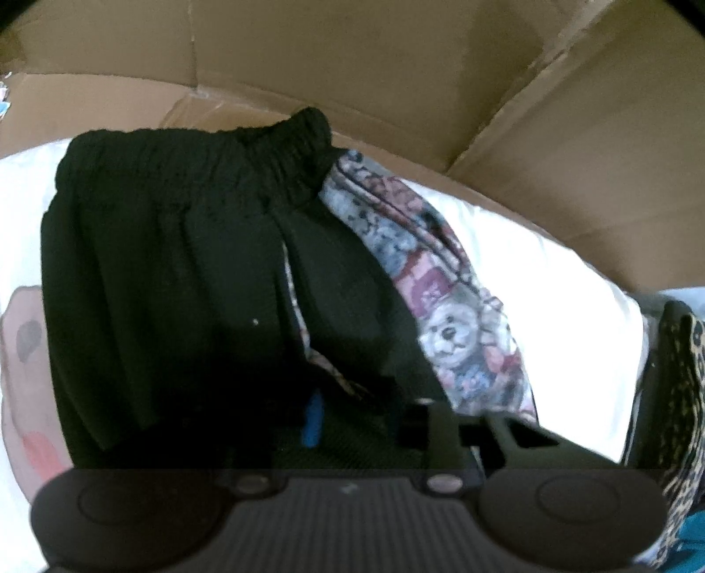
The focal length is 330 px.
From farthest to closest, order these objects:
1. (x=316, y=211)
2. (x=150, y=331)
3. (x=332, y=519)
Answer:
(x=316, y=211)
(x=150, y=331)
(x=332, y=519)

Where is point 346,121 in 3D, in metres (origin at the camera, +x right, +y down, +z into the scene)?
(-0.008, -0.119, 0.196)

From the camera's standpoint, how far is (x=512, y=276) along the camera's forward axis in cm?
19.2

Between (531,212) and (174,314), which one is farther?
(531,212)

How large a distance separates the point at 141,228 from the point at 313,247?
0.084 meters

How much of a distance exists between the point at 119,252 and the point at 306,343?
98 millimetres

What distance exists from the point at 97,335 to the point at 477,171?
237mm

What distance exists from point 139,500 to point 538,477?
83 millimetres

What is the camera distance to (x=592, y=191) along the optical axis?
159 millimetres

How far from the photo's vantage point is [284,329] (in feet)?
0.451

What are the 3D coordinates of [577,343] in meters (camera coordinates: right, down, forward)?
(0.167, 0.034, 0.206)

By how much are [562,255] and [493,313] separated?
0.092 m

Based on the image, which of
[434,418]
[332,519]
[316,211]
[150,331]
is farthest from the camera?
[316,211]

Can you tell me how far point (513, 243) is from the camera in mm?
195

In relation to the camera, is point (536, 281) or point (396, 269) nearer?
point (396, 269)

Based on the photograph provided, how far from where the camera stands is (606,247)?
19.7 cm

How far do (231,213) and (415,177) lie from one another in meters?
0.126

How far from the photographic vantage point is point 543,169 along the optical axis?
0.545 feet

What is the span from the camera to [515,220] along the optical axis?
0.704 ft

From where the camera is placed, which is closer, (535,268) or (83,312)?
(83,312)

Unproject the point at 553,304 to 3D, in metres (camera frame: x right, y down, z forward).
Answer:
(0.138, 0.004, 0.201)

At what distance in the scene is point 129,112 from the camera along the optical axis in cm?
17.1

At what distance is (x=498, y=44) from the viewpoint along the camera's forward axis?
113 millimetres
